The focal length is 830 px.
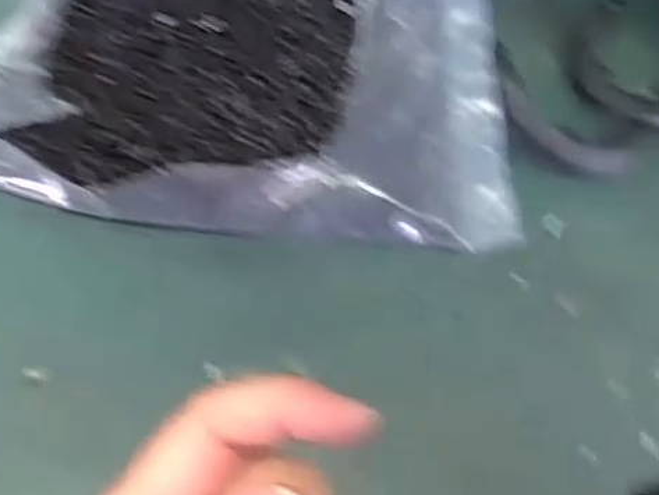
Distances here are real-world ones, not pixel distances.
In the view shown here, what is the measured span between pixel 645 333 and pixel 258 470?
0.910ft

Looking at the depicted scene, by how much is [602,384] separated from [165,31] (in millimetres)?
302

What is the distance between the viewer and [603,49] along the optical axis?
52.5 centimetres

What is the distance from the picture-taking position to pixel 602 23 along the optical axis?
52.8 centimetres

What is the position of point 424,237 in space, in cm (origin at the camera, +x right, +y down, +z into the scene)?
(4.9, -0.7, 45.3)

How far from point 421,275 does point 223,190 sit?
0.116 metres

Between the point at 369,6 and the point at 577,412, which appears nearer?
the point at 577,412

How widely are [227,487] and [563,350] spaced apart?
0.264m

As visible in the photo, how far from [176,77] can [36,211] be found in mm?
109

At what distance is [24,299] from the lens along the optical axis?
43.6 centimetres

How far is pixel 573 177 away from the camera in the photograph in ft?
1.582

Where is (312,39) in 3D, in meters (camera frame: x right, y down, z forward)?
(-0.009, -0.118, 0.461)

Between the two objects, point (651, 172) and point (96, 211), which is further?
point (651, 172)

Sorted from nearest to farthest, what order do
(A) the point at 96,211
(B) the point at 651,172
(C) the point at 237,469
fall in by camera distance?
(C) the point at 237,469, (A) the point at 96,211, (B) the point at 651,172

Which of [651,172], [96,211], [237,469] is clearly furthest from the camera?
[651,172]

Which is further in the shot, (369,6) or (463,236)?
(369,6)

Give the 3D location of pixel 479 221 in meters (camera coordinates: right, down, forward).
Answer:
(0.078, -0.015, 0.448)

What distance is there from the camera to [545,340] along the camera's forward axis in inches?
17.92

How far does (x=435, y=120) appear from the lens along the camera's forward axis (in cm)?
47.9

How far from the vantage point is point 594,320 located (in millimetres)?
458

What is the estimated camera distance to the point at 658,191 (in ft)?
1.561

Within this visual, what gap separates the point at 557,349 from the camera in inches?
17.82

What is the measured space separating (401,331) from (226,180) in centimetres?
12.3
